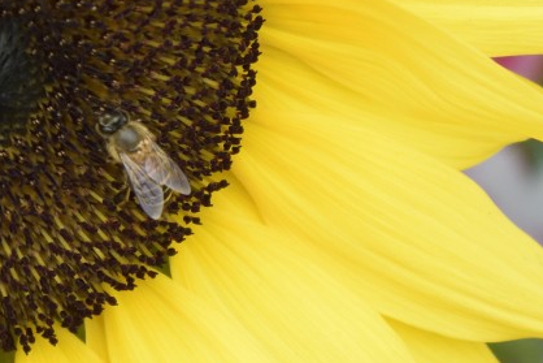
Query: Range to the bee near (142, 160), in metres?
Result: about 0.305 metres
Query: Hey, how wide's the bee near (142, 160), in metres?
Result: about 0.005 metres
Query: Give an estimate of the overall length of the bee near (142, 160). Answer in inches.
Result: about 0.5 inches
